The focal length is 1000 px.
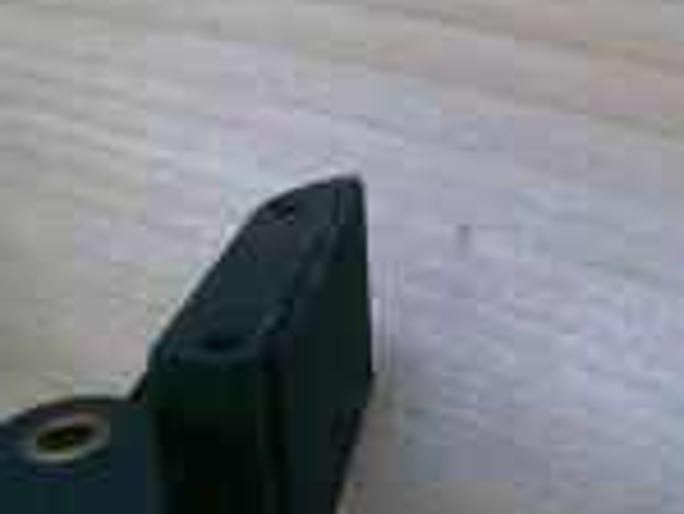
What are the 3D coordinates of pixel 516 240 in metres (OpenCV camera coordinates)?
(0.021, -0.002, 0.115)

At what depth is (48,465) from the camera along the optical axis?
0.065 m

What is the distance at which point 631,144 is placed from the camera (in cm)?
11.9

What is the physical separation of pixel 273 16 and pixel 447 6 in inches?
0.91

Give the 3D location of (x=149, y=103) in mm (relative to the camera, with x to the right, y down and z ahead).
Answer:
(-24, -20, 132)

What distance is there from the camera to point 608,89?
0.123 meters

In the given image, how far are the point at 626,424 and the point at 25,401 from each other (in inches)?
2.55

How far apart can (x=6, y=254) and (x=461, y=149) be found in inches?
2.14

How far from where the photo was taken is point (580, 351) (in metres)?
0.108

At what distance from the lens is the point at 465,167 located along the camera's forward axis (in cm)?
12.1

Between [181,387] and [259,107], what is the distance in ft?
0.216

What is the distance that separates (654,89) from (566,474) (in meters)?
0.051

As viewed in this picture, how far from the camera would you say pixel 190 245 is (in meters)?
0.122

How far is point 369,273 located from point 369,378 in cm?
1.2

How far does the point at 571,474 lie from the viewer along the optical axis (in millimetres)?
102

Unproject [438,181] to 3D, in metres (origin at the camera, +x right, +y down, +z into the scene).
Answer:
(0.012, -0.009, 0.121)

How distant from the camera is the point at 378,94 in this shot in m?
0.128

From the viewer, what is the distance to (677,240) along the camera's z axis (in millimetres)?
112
